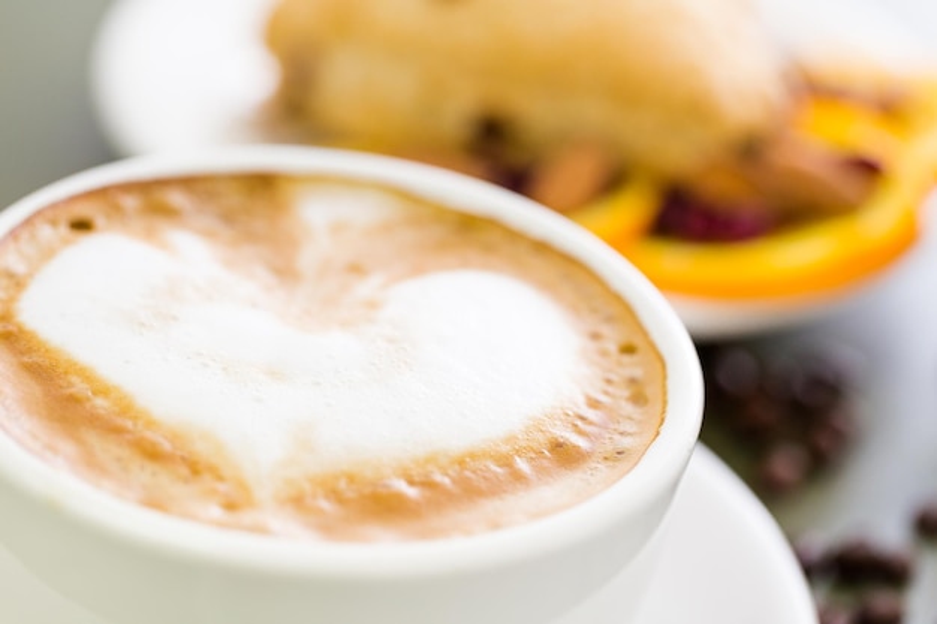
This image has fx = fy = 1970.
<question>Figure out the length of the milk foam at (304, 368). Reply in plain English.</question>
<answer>Taking its longest dimension, the milk foam at (304, 368) measures about 68 mm.</answer>
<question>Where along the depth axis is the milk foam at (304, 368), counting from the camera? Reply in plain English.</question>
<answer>The camera depth at the milk foam at (304, 368) is 235 mm.</answer>
